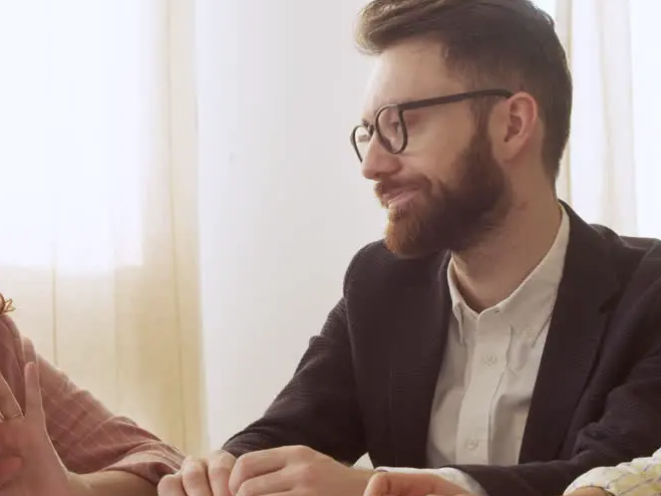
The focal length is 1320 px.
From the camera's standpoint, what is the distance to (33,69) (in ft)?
10.0

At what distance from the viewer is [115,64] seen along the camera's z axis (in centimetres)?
316

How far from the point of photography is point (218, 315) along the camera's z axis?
3.43 metres

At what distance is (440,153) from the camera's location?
6.26ft

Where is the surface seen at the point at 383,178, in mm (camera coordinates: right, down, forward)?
(77, -102, 1919)

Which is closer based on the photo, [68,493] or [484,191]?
[68,493]

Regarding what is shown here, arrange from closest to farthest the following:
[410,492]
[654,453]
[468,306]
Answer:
[410,492]
[654,453]
[468,306]

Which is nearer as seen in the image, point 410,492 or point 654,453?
point 410,492

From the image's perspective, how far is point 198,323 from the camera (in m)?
3.22

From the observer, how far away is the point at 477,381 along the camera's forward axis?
1802 mm

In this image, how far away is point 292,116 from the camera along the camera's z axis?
3.43 metres

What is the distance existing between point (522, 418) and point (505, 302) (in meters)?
0.16

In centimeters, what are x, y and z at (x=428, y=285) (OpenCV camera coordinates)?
(14, 5, 192)

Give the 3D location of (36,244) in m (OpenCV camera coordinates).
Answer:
(-0.67, -0.01, 3.06)

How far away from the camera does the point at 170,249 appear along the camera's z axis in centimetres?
319

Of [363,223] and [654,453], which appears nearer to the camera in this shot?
[654,453]

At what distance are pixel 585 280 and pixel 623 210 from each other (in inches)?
59.0

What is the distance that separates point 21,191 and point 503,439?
1.62 meters

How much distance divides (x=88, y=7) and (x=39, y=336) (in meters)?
0.78

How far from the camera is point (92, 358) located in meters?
3.12

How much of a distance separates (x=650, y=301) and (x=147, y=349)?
1722mm

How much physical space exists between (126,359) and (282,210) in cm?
58

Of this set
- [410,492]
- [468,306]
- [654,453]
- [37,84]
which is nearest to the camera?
[410,492]
